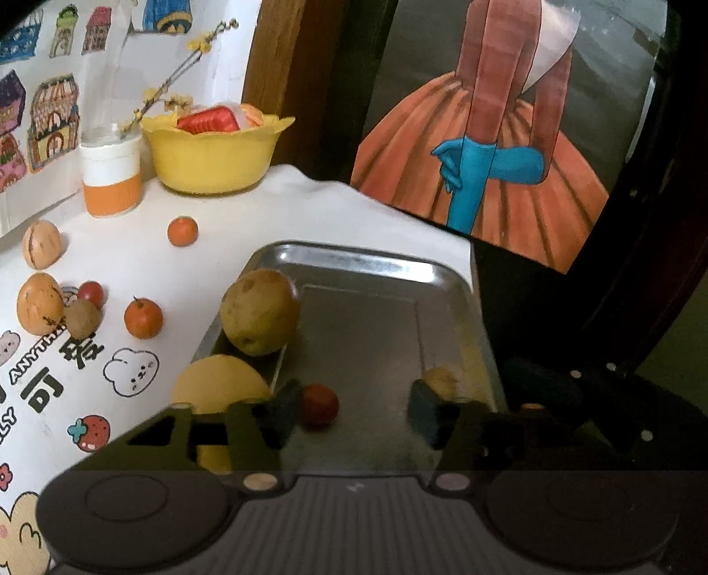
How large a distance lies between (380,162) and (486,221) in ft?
0.904

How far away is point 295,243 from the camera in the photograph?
0.311m

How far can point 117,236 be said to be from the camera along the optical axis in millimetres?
278

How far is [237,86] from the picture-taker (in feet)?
1.434

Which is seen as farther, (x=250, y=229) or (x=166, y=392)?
(x=250, y=229)

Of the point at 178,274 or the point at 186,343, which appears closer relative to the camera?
the point at 186,343

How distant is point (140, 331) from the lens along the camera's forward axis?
0.189 meters

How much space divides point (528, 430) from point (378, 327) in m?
0.184

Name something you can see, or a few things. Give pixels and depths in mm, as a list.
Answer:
- large brownish fruit [260, 312]: 187 mm
- small red fruit [319, 405]: 175 mm

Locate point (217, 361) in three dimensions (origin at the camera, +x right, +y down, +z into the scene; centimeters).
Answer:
(-6.5, 2.6, 14.4)

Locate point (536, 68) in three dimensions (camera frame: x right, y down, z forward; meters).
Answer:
(0.370, -0.490, 0.464)

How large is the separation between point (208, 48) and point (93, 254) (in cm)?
25.7

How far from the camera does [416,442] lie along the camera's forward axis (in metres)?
0.184

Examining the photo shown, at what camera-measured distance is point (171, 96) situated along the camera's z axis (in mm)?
287

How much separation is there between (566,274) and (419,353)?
27.24 inches

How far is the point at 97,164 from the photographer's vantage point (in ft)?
0.826

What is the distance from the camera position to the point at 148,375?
178 mm

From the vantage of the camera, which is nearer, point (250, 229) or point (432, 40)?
point (250, 229)
